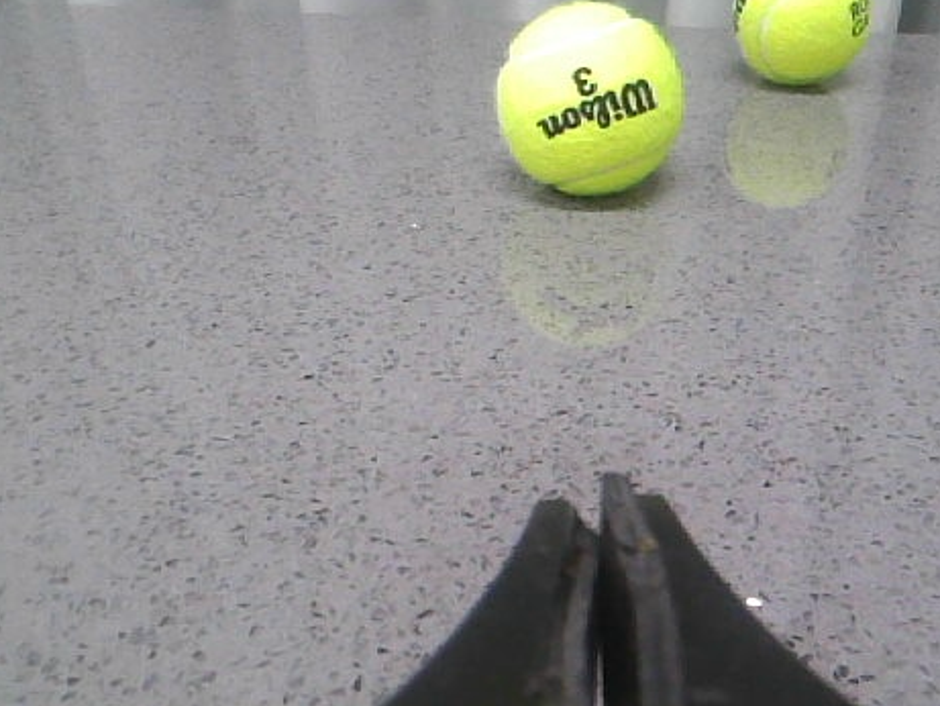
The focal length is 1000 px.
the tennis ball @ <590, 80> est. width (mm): 66
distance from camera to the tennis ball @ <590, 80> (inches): 13.5
